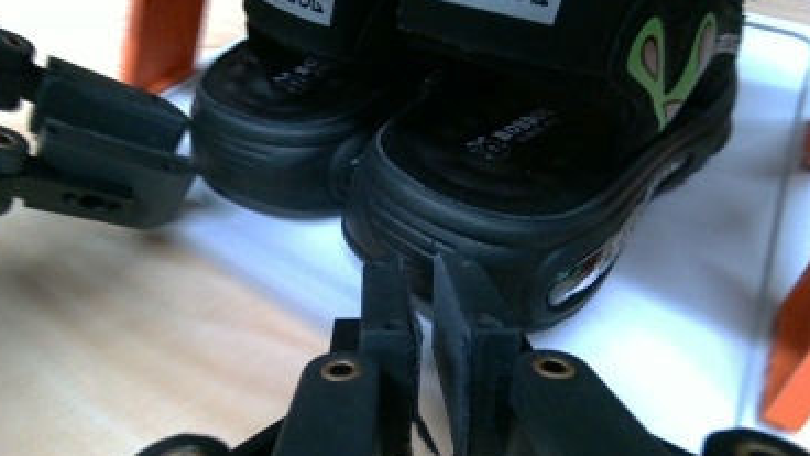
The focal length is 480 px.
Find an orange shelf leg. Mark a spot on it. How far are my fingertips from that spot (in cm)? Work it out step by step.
Where the fingertips would meet: pixel (417, 285), depth ≈ 11.2 cm
Orange shelf leg: pixel (161, 36), depth ≈ 19.4 cm
Forward = object depth - fingertip depth = 19.4 - 11.2 = 8.2 cm
Right of the fingertips ≈ -9.8 cm
Down from the fingertips ≈ -9.7 cm
Total distance = √(forward² + right² + down²) = √(8.2² + (-9.8)² + (-9.7)²) = 16.0 cm
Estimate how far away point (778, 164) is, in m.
0.17
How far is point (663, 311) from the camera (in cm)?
13.3
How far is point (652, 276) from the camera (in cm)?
14.1
